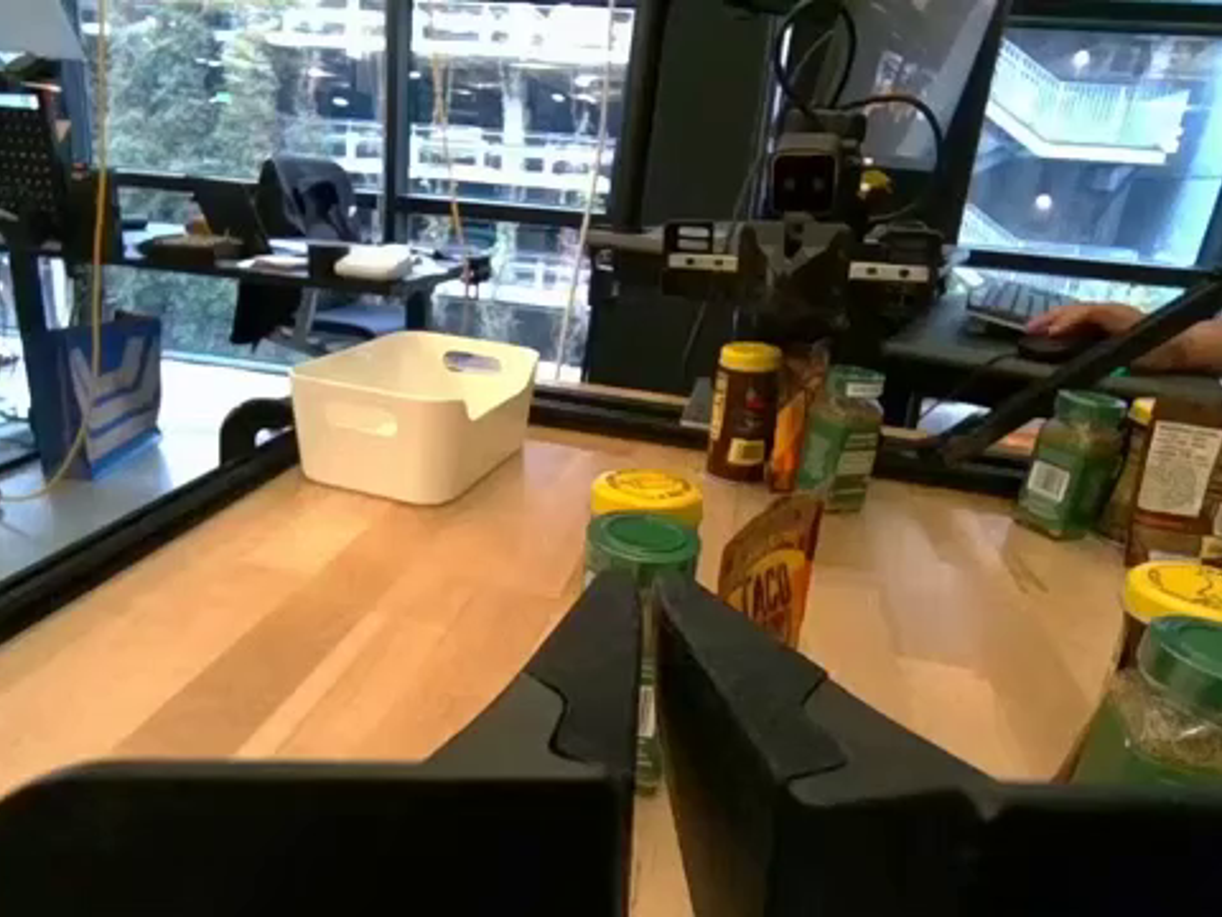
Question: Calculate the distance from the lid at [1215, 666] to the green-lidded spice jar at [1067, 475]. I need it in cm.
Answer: Looks like 39.2 cm.

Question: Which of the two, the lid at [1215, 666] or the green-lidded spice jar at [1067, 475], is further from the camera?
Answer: The green-lidded spice jar, by depth.

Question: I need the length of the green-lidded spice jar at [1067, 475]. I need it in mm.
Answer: 110 mm, roughly.

